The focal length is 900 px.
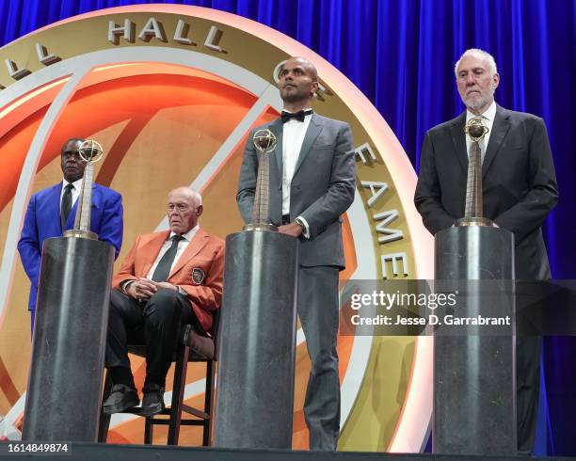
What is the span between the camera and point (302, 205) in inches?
124

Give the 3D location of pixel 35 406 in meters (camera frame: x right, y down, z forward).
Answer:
(-0.69, 0.48, 2.46)

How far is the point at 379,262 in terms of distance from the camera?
14.6 ft

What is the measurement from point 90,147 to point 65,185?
1.30 meters

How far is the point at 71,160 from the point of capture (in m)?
3.97

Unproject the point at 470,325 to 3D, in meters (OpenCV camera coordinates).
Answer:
(0.47, 0.25, 2.32)

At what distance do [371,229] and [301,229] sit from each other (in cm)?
154

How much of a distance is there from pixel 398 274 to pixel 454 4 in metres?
1.48

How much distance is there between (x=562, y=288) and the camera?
2492 millimetres

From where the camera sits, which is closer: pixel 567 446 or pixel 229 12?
pixel 567 446

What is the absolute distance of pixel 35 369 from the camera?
98.0 inches

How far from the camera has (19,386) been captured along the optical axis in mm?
4906

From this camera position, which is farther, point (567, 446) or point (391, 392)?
point (391, 392)

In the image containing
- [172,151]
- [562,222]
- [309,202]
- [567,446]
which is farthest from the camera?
[172,151]

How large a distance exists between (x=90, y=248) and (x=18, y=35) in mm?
3347

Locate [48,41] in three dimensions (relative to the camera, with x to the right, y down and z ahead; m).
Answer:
(-1.39, -1.10, 5.23)

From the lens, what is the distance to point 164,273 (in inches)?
149

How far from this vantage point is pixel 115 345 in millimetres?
3424

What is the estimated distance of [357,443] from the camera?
424 cm

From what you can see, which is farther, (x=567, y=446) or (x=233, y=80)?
(x=233, y=80)

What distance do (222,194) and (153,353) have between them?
1.68 m

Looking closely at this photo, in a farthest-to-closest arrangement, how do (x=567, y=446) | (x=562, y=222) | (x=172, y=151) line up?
(x=172, y=151) → (x=562, y=222) → (x=567, y=446)

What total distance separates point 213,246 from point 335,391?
109 cm
